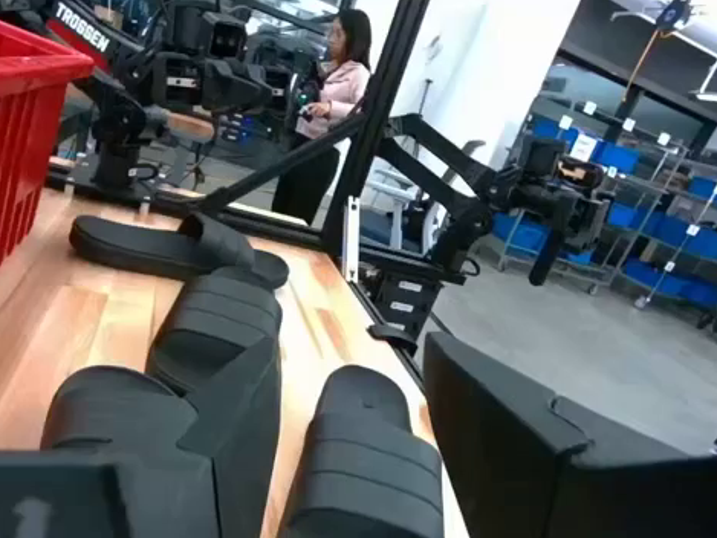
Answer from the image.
point [613, 158] z-depth (centimeters): 579.0
point [616, 71] z-depth (centimeters): 570.0
deeper object, point [387, 58] vs point [0, 291]: point [387, 58]
